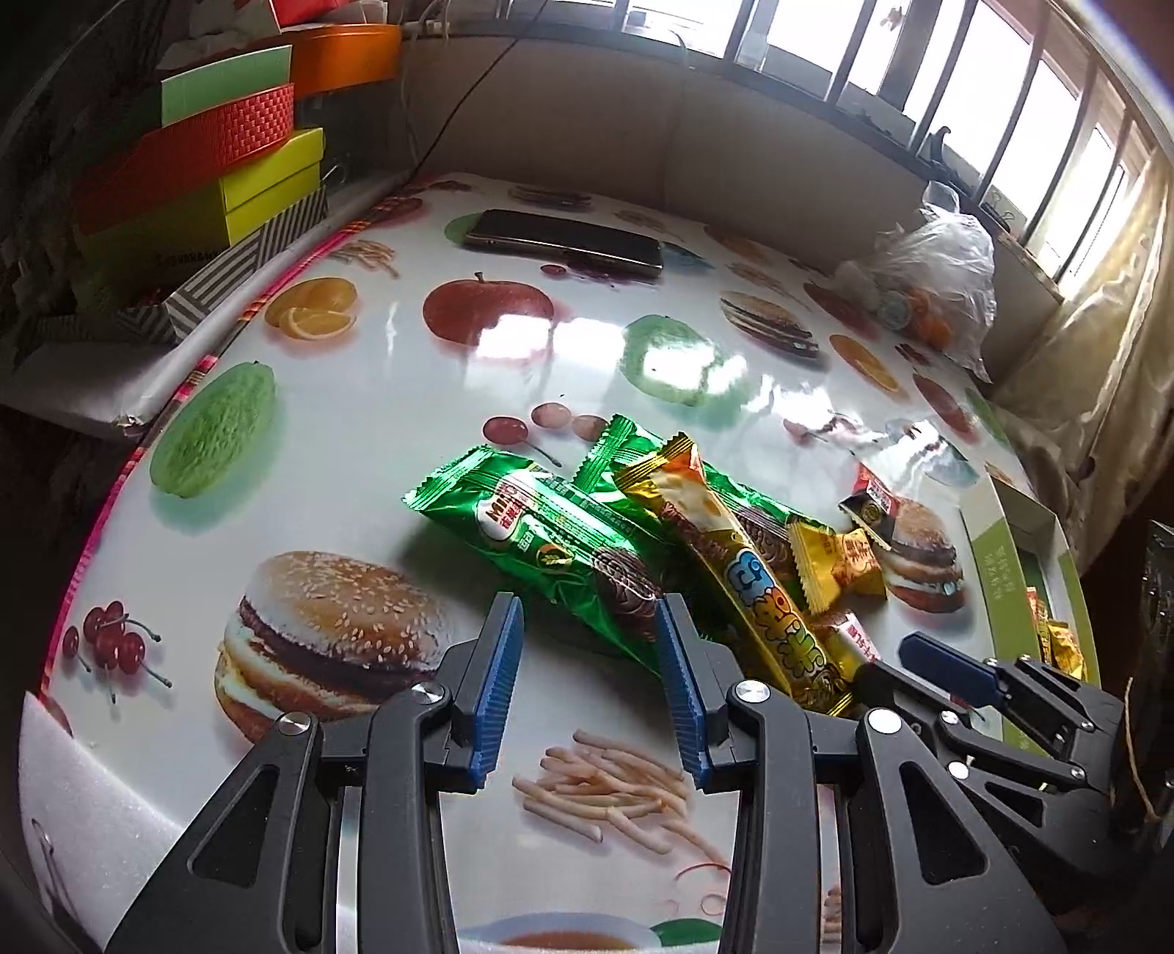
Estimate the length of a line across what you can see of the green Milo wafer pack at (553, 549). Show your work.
Actual span ~ 4.1 cm
Edges: (530, 585), (589, 497)
Span in the image = sqrt((589 - 530)**2 + (585 - 497)**2) = 106 px
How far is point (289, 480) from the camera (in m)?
0.169
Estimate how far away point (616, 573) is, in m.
0.155
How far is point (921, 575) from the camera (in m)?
0.210
